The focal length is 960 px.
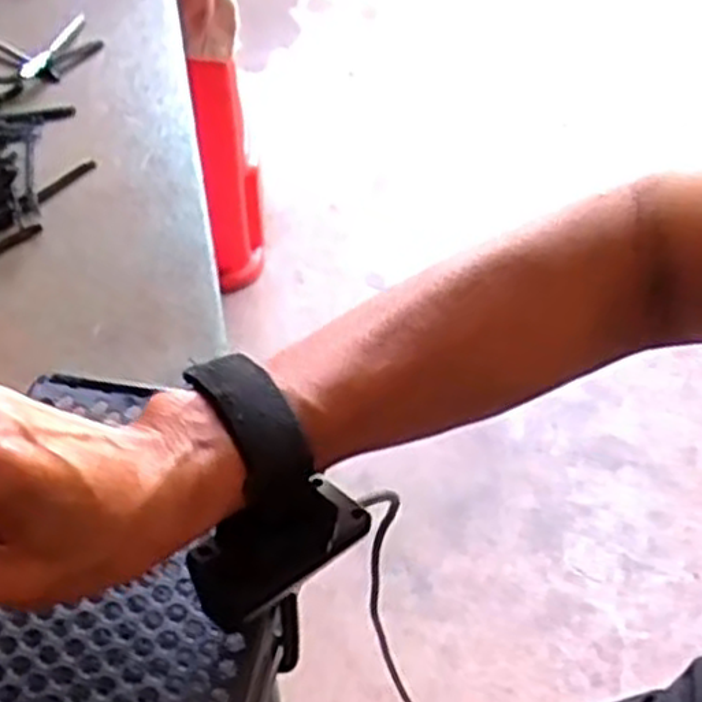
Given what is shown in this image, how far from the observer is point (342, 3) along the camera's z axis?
1.667 meters

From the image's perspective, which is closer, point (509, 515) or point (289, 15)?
point (509, 515)

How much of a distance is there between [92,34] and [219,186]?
1.654 ft

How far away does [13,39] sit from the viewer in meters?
0.729

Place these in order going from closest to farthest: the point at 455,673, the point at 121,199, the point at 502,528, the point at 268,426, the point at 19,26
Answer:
the point at 268,426 < the point at 121,199 < the point at 19,26 < the point at 455,673 < the point at 502,528

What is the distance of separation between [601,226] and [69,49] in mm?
500

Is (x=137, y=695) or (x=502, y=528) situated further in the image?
(x=502, y=528)

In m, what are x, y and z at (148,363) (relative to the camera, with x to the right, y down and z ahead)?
(-0.119, 0.007, 0.558)

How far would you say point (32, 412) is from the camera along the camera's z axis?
29.4 centimetres

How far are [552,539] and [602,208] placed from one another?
0.833 metres

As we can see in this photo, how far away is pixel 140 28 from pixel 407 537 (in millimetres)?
639

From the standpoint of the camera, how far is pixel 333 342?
359 mm

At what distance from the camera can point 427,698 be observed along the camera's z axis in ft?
3.332

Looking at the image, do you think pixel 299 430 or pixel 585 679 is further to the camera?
pixel 585 679

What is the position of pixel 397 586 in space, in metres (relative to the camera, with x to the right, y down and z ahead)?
(0.053, 0.269, 1.089)

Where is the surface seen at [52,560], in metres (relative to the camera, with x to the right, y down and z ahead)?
(-0.094, 0.066, 0.294)

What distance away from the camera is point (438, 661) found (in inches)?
41.03

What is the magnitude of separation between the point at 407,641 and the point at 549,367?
746 millimetres

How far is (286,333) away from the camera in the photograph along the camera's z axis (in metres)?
1.328

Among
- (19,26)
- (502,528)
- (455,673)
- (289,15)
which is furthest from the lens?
(289,15)

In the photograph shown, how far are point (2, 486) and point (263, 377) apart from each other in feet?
0.340

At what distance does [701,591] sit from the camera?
1.107m

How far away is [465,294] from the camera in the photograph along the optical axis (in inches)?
14.25
